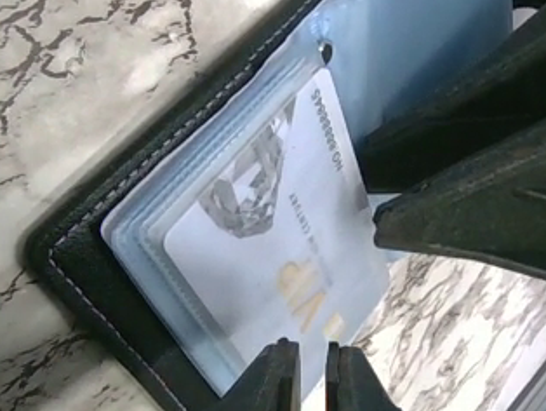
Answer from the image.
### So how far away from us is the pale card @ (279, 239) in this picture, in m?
Approx. 0.160 metres.

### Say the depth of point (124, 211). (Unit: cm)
Approx. 13.0 centimetres.

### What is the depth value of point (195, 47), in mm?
Approx. 140 millimetres.

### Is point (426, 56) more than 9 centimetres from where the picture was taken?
Yes.

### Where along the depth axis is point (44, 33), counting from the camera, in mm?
Approx. 115 millimetres.

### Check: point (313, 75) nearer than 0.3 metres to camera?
Yes.

